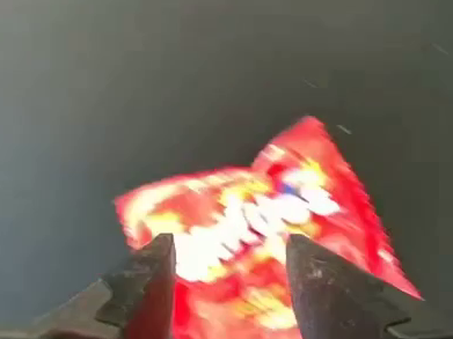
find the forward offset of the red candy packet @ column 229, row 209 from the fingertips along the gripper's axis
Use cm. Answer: Around 1.5 cm.
